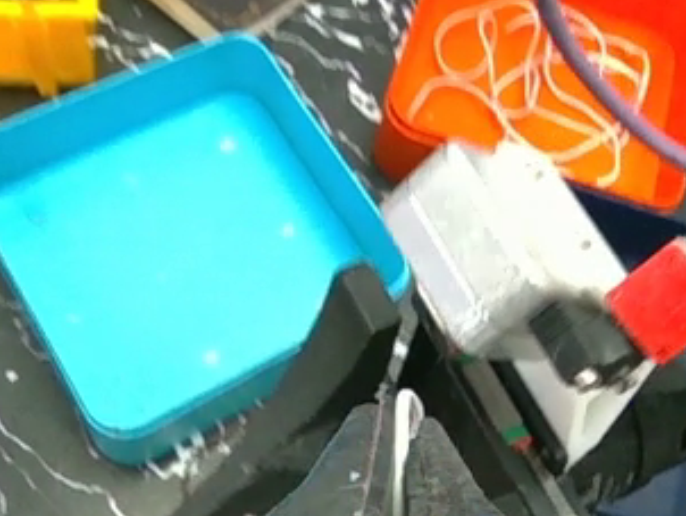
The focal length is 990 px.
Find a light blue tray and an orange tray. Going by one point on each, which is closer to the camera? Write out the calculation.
Light blue tray: pixel (171, 205), depth ≈ 57.2 cm
Orange tray: pixel (646, 1), depth ≈ 67.1 cm
Comparison: 57.2 < 67.1
Closer: light blue tray
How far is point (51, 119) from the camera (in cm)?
53.1
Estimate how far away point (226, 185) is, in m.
0.584
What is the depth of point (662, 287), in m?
0.197
